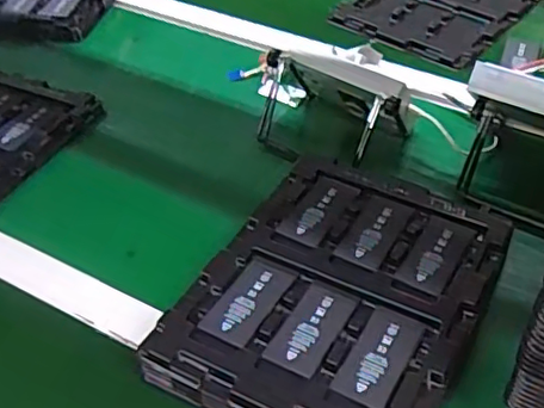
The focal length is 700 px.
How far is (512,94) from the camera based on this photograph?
65.1cm

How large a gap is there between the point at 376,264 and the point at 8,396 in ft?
1.013

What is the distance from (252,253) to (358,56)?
0.348 m

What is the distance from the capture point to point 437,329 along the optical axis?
0.541 m

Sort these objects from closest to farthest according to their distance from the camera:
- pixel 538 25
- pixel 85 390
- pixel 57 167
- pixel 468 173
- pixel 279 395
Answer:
1. pixel 279 395
2. pixel 85 390
3. pixel 468 173
4. pixel 57 167
5. pixel 538 25

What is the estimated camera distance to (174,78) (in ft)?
2.887

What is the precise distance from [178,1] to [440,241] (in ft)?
1.974

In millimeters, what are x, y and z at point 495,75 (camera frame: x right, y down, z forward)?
(218, -125, 659)

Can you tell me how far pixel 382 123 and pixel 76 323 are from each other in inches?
13.80

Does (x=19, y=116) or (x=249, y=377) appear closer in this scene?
(x=249, y=377)

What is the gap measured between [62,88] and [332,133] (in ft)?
1.080

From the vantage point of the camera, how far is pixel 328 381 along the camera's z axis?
0.520 metres

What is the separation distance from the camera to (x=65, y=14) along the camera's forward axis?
986 millimetres

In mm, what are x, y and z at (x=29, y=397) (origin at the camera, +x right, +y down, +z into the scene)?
(-185, 148, 560)

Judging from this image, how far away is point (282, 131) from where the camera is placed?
2.767ft

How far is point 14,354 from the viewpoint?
1.911ft

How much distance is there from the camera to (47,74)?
88.0cm

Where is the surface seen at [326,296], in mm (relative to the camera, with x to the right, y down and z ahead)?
(45, 76, 579)

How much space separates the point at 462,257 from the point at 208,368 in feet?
0.771

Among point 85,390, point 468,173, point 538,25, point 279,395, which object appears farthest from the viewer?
point 538,25

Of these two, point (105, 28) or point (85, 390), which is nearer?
point (85, 390)

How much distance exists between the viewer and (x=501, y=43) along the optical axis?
35.31 inches

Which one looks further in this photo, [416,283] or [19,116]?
[19,116]
